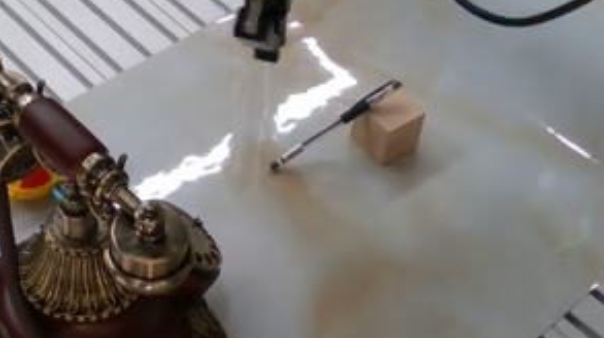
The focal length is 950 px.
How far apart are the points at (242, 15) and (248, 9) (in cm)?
0.6
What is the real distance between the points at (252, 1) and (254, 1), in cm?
0.2
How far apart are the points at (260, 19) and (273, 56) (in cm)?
9.8
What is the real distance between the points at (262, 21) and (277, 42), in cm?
8.1
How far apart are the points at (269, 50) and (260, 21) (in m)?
0.082
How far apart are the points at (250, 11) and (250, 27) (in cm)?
1.2
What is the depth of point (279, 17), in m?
0.748
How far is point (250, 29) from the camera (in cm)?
70.6
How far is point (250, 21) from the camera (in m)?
0.703
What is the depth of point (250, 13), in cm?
70.4
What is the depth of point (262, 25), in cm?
70.1
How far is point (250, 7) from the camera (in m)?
0.704
